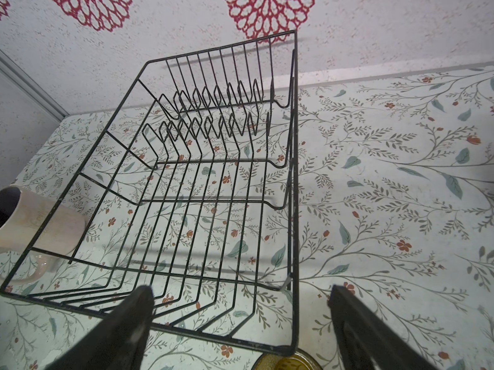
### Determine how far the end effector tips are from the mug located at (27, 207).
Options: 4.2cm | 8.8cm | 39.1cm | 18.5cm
39.1cm

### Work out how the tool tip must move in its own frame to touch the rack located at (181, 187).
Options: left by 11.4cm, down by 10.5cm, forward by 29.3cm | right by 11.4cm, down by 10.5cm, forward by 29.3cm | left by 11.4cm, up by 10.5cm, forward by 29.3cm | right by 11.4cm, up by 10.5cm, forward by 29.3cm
left by 11.4cm, down by 10.5cm, forward by 29.3cm

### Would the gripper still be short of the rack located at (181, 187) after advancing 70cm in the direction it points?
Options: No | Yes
No

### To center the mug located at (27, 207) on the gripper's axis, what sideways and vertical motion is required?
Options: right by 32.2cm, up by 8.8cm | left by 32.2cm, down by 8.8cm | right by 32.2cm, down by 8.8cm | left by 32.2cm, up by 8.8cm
left by 32.2cm, down by 8.8cm

